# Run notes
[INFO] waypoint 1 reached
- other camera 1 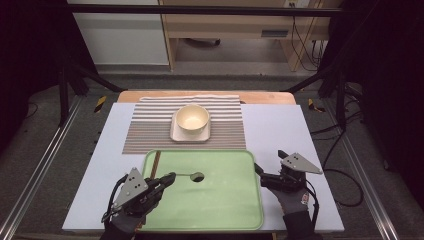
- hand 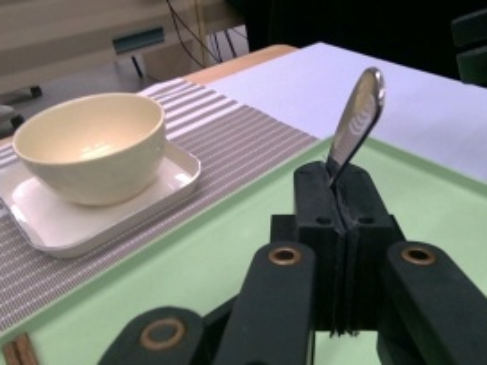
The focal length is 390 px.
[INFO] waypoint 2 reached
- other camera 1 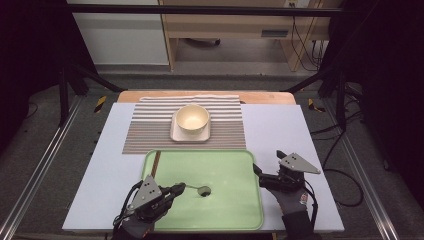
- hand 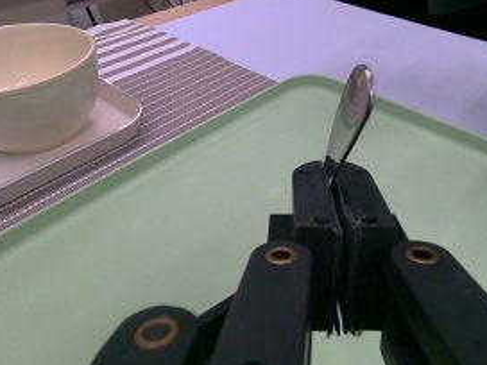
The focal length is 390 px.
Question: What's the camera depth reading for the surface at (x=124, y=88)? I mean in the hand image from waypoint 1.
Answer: 206 cm

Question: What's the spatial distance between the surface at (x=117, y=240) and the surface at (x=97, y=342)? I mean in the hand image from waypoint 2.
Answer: 6 cm

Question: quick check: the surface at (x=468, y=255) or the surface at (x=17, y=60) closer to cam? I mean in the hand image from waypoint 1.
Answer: The surface at (x=468, y=255)

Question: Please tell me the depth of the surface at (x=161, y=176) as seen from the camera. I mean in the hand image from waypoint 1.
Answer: 39 cm

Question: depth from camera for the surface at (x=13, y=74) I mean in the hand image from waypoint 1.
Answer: 135 cm

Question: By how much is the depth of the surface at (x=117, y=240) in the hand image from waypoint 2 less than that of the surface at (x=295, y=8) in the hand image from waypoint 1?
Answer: 123 cm

